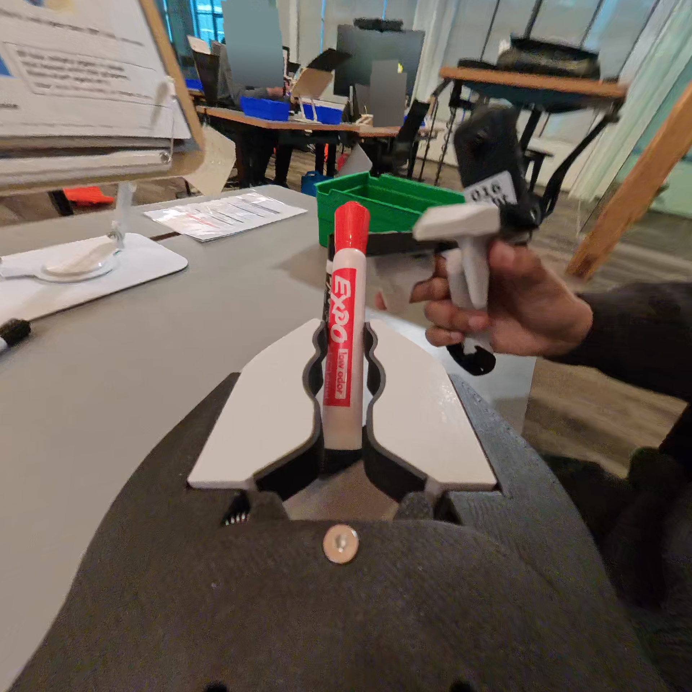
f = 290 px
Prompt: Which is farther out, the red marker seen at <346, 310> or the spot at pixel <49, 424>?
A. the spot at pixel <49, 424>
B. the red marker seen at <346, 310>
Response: A. the spot at pixel <49, 424>

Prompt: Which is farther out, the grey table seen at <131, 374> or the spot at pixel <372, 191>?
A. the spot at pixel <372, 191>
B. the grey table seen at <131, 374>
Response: A. the spot at pixel <372, 191>

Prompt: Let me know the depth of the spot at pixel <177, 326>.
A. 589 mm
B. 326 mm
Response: B. 326 mm

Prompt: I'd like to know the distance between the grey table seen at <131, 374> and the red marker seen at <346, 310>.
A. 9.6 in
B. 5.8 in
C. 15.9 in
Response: A. 9.6 in

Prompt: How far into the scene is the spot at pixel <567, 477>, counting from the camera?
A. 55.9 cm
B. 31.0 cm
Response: B. 31.0 cm

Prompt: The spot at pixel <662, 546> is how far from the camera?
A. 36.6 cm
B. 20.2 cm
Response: B. 20.2 cm

